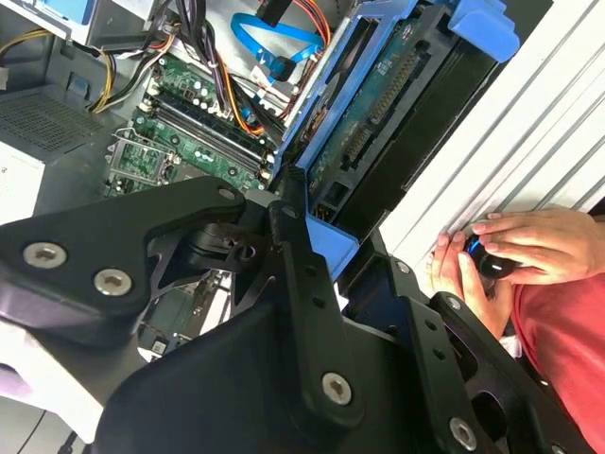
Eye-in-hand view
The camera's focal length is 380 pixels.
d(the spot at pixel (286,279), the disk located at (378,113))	64 mm
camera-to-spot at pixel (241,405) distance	60 mm
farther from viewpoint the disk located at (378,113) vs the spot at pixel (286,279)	The disk located at (378,113)
